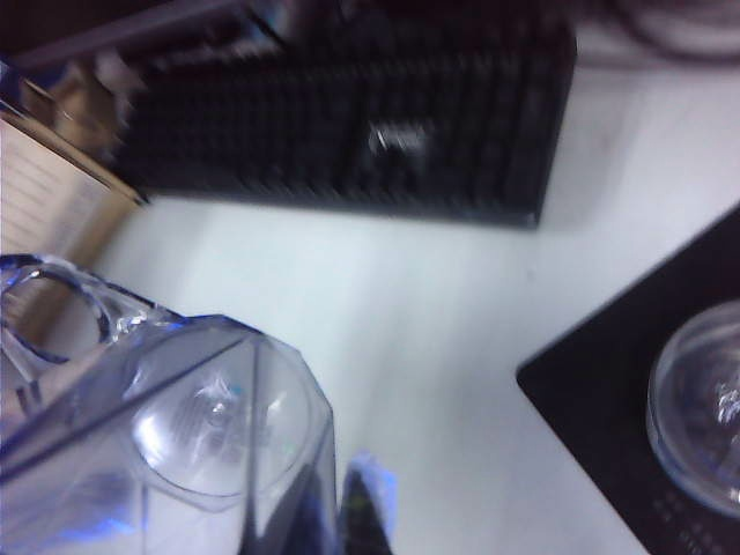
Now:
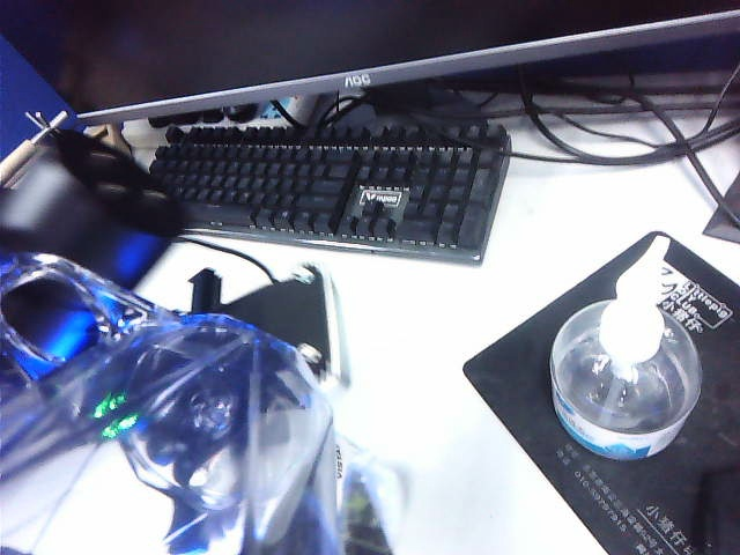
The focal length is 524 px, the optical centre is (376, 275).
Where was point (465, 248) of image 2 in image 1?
[514, 206]
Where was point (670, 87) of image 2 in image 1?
out of view
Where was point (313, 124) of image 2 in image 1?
[307, 42]
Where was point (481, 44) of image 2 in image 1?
out of view
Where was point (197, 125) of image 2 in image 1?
[172, 58]
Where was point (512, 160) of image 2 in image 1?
[578, 70]
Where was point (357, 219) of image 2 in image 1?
[367, 171]
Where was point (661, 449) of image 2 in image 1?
out of view
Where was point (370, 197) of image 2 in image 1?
[383, 139]
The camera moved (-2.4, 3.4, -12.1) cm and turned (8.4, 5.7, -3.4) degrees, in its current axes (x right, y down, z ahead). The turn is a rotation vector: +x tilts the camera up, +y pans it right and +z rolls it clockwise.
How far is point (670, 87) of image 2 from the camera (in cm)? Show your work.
Same point in image 1: out of view, so can't triangulate
Depth by eye ≈ 52.9 cm
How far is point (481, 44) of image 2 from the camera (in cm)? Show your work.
Same point in image 1: out of view, so can't triangulate
Depth by eye ≈ 41.3 cm
